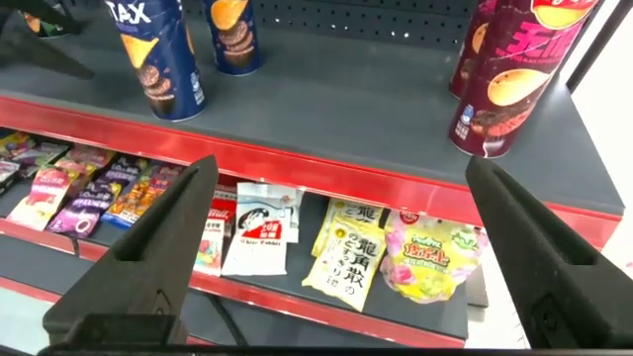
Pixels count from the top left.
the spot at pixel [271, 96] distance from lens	420 millimeters
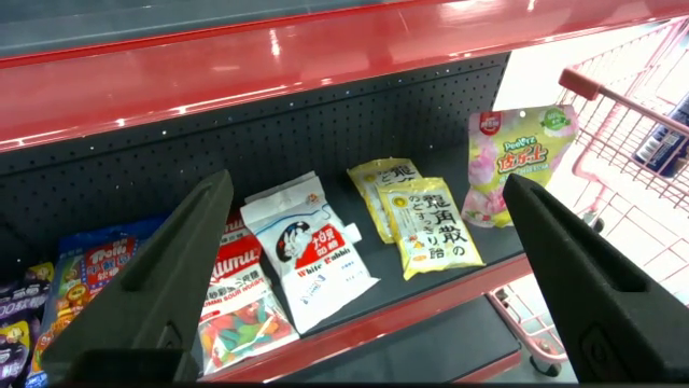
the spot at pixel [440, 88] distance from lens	658 millimeters
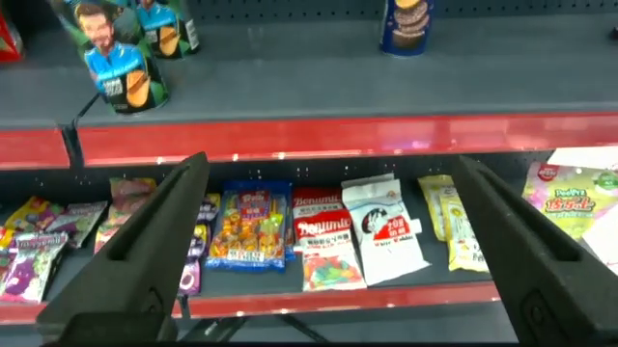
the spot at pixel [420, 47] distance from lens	425 millimeters
